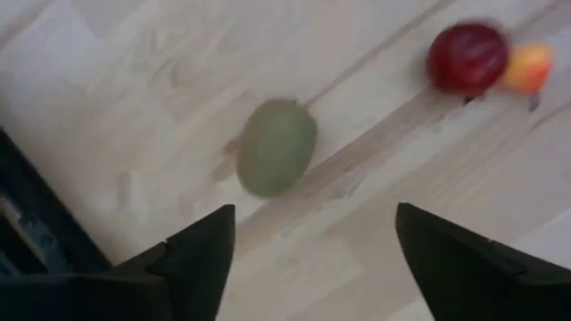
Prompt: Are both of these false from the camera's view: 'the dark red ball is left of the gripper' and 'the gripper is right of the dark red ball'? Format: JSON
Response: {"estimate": "yes"}

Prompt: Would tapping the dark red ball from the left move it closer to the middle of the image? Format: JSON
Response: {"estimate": "no"}

